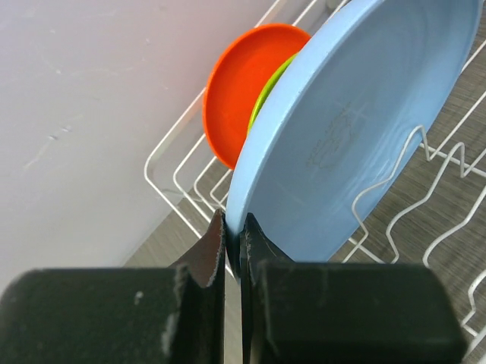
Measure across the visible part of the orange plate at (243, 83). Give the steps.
Physical size ≈ 12.4 cm
Opposite edges: (208, 144), (278, 23)
Size in pixels = √((278 - 208)² + (144 - 23)²) = 140 px
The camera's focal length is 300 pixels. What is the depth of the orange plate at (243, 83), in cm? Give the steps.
Depth = focal length × physical size / size in pixels = 300 × 12.4 / 140 = 26.6 cm
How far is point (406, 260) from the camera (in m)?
0.262
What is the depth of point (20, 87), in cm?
25.2
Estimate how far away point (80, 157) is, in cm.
32.0
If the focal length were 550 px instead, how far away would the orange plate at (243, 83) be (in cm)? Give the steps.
Depth = focal length × physical size / size in pixels = 550 × 12.4 / 140 = 48.7 cm
